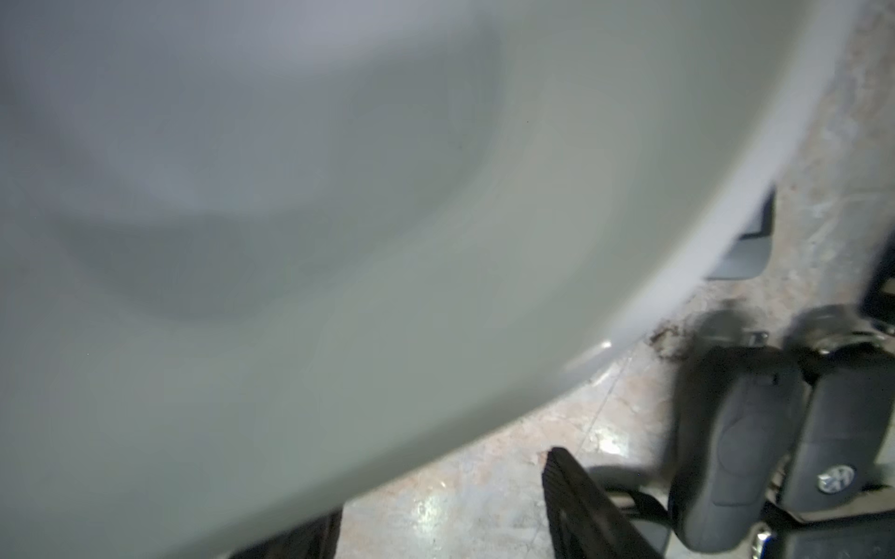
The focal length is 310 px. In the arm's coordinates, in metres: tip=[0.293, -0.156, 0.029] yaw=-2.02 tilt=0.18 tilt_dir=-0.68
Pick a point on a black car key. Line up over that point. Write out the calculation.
Black car key: at (744, 389)
Spot straight below the gripper: (439, 410)
Error right in the image ≈ 0.095 m
Error up in the image ≈ 0.018 m
Image right, in the arm's axes = (cos(yaw), sin(yaw)) = (cos(-2.02), sin(-2.02)) = (-0.434, -0.901)
Image up, in the arm's axes = (-sin(yaw), cos(yaw)) = (0.901, -0.434)
Move = error right * image right + error up * image up = 0.095 * (-0.434, -0.901) + 0.018 * (0.901, -0.434) = (-0.025, -0.093) m
New position = tip + move = (0.293, -0.156) + (-0.025, -0.093) = (0.268, -0.249) m
Length of the move = sqrt((-0.025)^2 + (-0.093)^2) = 0.096 m
Lined up before moving (within 0.02 m)? 0.096 >= 0.02, so no
